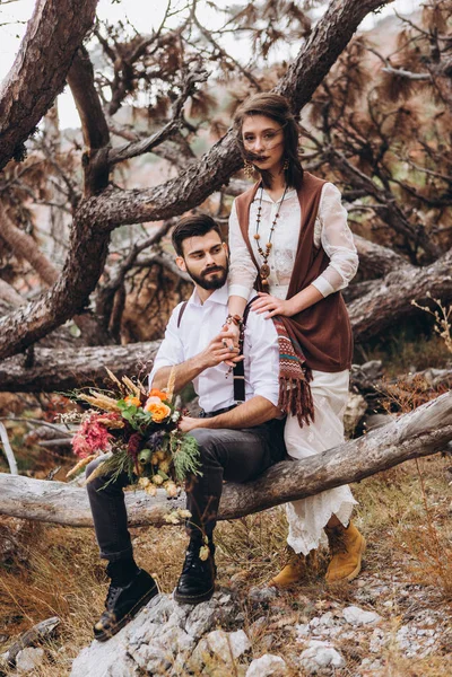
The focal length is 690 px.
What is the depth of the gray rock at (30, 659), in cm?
313.3
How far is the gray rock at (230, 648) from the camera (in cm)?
263.1
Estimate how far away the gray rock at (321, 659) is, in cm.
251.8
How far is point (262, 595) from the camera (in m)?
3.10
